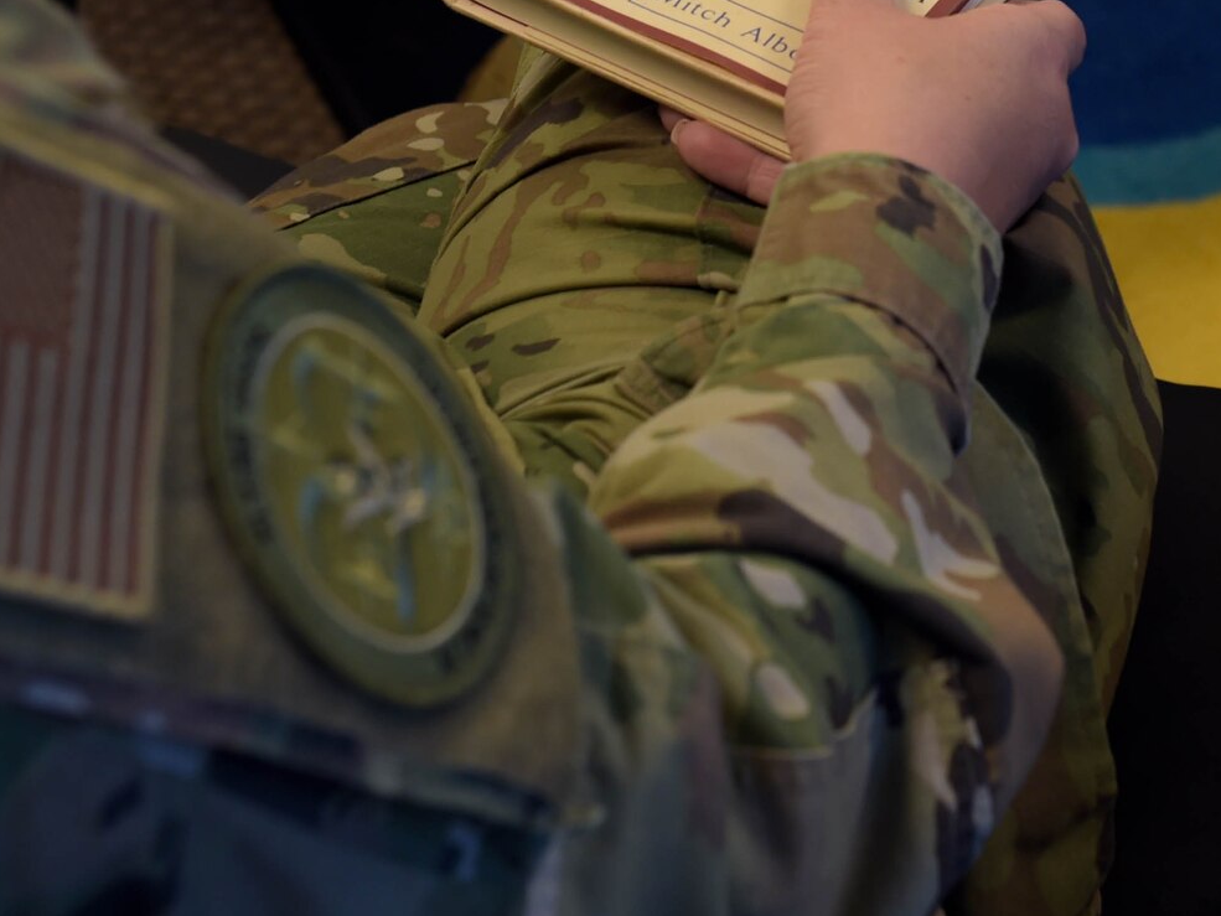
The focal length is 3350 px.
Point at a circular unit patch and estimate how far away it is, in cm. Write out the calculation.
Pixel: (358, 487)
Edge pixels: (264, 274), (458, 695)
Size in pixels = sqrt((458 - 264)^2 + (695 - 274)^2) = 464 px
Actual size ≈ 8.8 cm
Depth = focal length * actual size / size in pixels = 3350 * 8.8 / 464 = 63.5 cm
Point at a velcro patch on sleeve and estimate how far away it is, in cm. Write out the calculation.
Pixel: (48, 383)
Edge pixels: (44, 596), (53, 145)
Size in pixels = sqrt((53 - 44)^2 + (596 - 145)^2) = 451 px
Actual size ≈ 8.1 cm
Depth = focal length * actual size / size in pixels = 3350 * 8.1 / 451 = 60.2 cm
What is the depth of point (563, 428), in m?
0.800
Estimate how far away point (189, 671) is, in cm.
60.2
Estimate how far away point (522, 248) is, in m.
0.870
